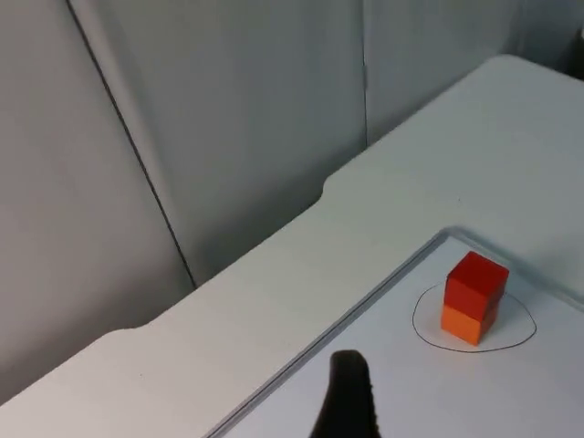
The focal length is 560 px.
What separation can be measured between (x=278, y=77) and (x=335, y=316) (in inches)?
13.55

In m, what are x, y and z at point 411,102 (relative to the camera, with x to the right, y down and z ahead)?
(0.216, -0.235, 1.045)

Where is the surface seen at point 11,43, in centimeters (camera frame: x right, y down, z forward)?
(-27.3, -17.9, 54.3)

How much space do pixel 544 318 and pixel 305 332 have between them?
0.991 ft

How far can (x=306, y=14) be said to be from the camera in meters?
0.765

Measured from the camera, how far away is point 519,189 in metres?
0.871

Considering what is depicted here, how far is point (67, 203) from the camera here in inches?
26.92

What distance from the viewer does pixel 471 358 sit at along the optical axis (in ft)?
2.239

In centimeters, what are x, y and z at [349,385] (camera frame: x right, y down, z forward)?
(0.9, 2.7, 9.5)

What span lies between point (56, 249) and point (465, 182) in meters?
0.612

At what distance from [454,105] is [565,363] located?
53.9 cm

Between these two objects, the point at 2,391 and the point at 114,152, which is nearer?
the point at 114,152

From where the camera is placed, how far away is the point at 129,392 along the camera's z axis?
71.5 cm

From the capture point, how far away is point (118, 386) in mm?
725

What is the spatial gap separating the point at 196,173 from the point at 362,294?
28.8 centimetres

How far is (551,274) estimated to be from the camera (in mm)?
756

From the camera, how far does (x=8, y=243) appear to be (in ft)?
2.172

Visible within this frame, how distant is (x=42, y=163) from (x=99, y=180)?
2.96 inches

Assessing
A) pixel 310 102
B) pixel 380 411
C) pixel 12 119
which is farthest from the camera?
pixel 310 102

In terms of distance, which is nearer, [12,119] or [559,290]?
[12,119]

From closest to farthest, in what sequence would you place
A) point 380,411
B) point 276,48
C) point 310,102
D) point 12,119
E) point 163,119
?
point 12,119
point 380,411
point 163,119
point 276,48
point 310,102

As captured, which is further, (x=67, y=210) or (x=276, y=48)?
(x=276, y=48)

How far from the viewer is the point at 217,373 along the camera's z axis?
71.7cm
